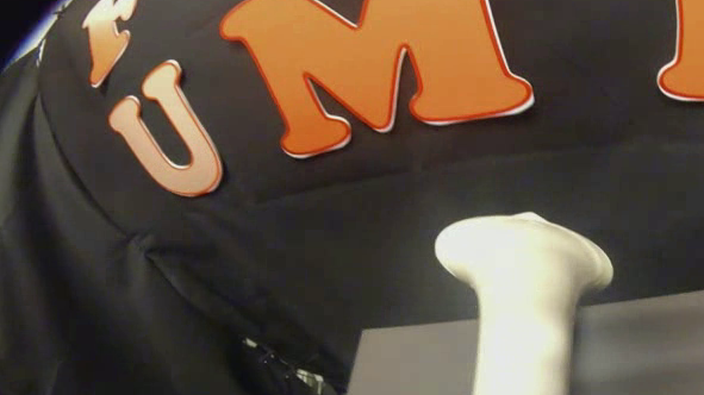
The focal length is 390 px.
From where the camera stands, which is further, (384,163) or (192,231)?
(192,231)

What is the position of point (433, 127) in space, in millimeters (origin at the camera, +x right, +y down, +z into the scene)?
(101, -108, 513)

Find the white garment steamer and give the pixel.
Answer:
(514, 384)

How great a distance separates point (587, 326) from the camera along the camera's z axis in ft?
0.590

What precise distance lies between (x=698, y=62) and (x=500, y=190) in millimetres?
353

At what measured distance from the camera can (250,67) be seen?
1.776 feet

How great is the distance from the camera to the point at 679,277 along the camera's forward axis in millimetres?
489

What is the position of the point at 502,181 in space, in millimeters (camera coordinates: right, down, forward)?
(209, -30, 527)

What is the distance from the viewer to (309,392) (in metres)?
1.049

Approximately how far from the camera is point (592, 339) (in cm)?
17.0

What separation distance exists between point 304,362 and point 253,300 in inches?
11.32

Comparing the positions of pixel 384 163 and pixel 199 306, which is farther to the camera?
pixel 199 306

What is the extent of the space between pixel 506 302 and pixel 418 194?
1.484ft

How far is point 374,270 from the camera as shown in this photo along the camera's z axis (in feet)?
2.455

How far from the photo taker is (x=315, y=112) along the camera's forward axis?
21.89 inches

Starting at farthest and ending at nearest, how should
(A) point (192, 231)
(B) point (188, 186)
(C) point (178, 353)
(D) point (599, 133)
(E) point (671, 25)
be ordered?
(C) point (178, 353) → (A) point (192, 231) → (B) point (188, 186) → (D) point (599, 133) → (E) point (671, 25)

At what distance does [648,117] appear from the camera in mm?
391

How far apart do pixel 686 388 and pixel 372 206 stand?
21.43 inches
